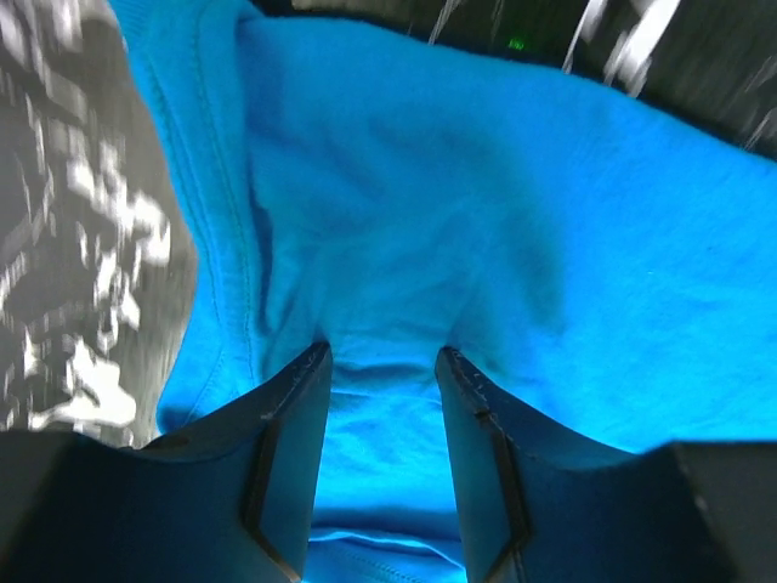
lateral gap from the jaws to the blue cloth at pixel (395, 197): Right by 0.3 cm.
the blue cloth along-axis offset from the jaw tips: 1.3 cm.
